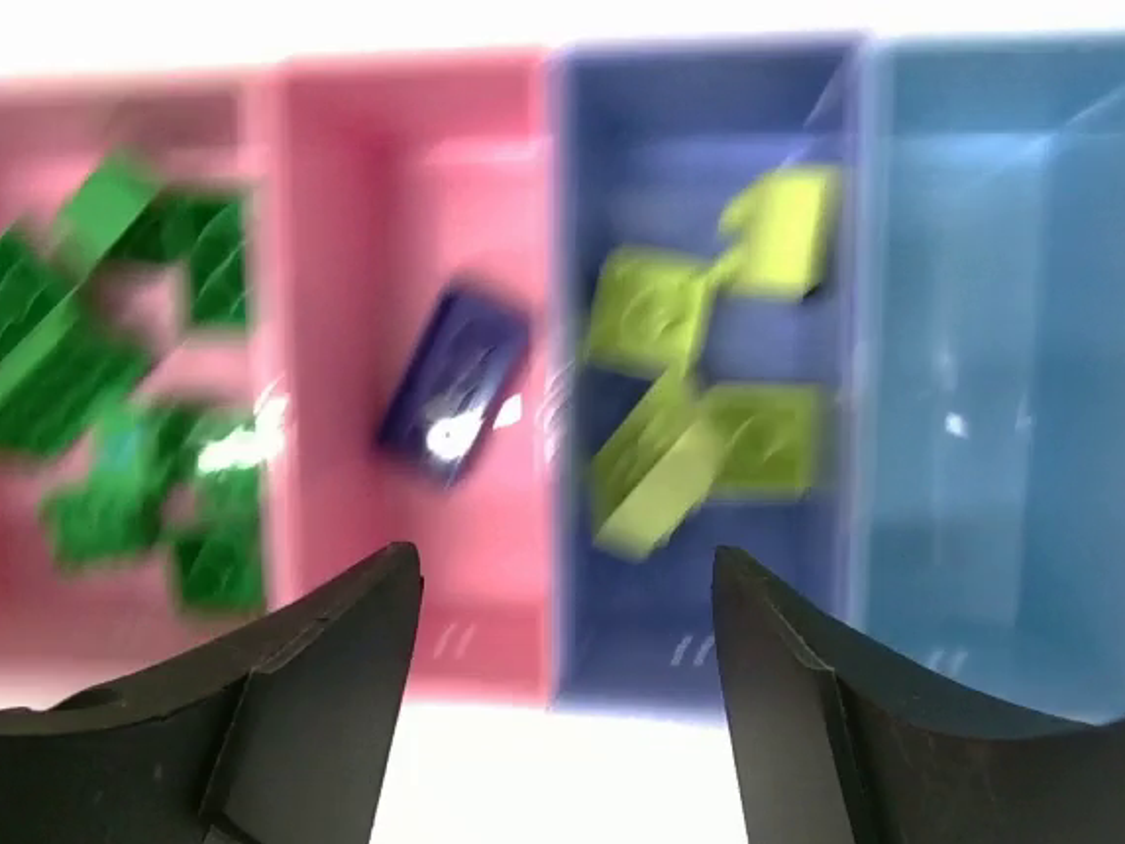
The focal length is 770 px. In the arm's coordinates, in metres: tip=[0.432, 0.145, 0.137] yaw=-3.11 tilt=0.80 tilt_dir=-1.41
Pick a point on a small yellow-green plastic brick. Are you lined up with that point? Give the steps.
Small yellow-green plastic brick: at (656, 470)
Where the gripper would land if it went straight down: (612, 509)
Offset right in the picture: about 0.013 m
Offset up in the picture: about 0.013 m
Picture right, in the arm's axes = (cos(yaw), sin(yaw)) = (cos(-3.11), sin(-3.11)) = (-1.000, -0.032)
Picture up, in the arm's axes = (-sin(yaw), cos(yaw)) = (0.032, -1.000)
Move = offset right * picture right + offset up * picture up = 0.013 * (-1.000, -0.032) + 0.013 * (0.032, -1.000) = (-0.013, -0.013) m
Goal = tip + move = (0.432, 0.145) + (-0.013, -0.013) = (0.419, 0.132) m
Distance to move = sqrt((-0.013)^2 + (-0.013)^2) = 0.018 m
Lined up (within 0.02 m)? 0.018 < 0.02, so yes
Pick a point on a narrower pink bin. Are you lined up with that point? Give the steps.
Narrower pink bin: at (393, 175)
Where the gripper would land if it went straight down: (612, 509)
Offset right in the picture: about -0.077 m
Offset up in the picture: about 0.107 m
Picture right, in the arm's axes = (cos(yaw), sin(yaw)) = (cos(-3.11), sin(-3.11)) = (-1.000, -0.032)
Picture up, in the arm's axes = (-sin(yaw), cos(yaw)) = (0.032, -1.000)
Move = offset right * picture right + offset up * picture up = -0.077 * (-1.000, -0.032) + 0.107 * (0.032, -1.000) = (0.080, -0.105) m
Goal = tip + move = (0.432, 0.145) + (0.080, -0.105) = (0.512, 0.040) m
Distance to move = sqrt(0.080^2 + (-0.105)^2) = 0.132 m
Lined up (within 0.02 m)? 0.132 >= 0.02, so no
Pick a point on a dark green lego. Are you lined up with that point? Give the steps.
Dark green lego: at (71, 368)
Where the gripper would land if it went straight down: (612, 509)
Offset right in the picture: about -0.183 m
Offset up in the picture: about 0.043 m
Picture right, in the arm's axes = (cos(yaw), sin(yaw)) = (cos(-3.11), sin(-3.11)) = (-1.000, -0.032)
Picture up, in the arm's axes = (-sin(yaw), cos(yaw)) = (0.032, -1.000)
Move = offset right * picture right + offset up * picture up = -0.183 * (-1.000, -0.032) + 0.043 * (0.032, -1.000) = (0.184, -0.037) m
Goal = tip + move = (0.432, 0.145) + (0.184, -0.037) = (0.616, 0.108) m
Distance to move = sqrt(0.184^2 + (-0.037)^2) = 0.188 m
Lined up (within 0.02 m)? 0.188 >= 0.02, so no
